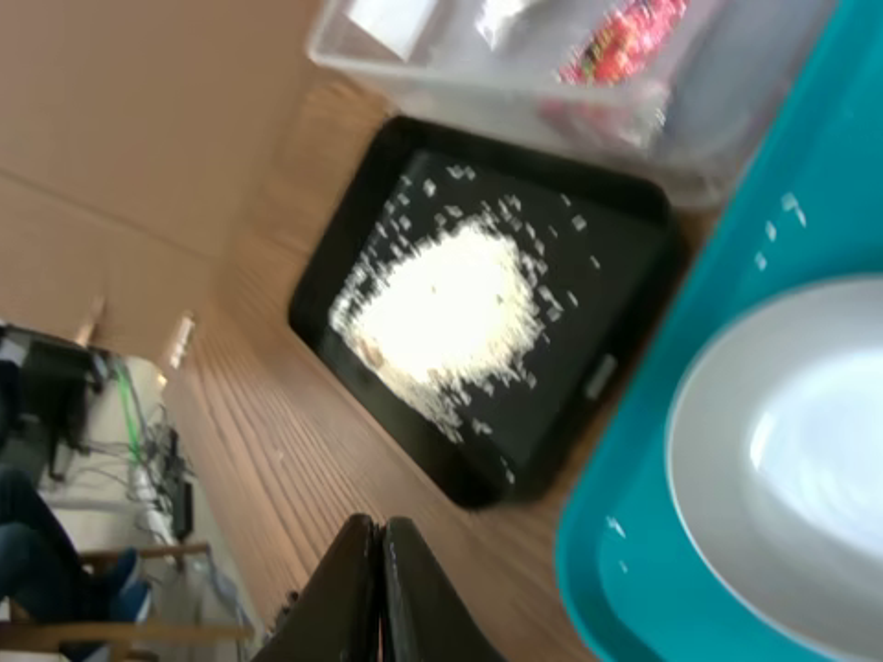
To avoid the teal tray at [850, 205], the gripper should sidestep left.
Toward the teal tray at [850, 205], the white bowl at [817, 456] must move in the image in this vertical direction: up.
Horizontal side of the fingertips where the white bowl at [817, 456] appears: right
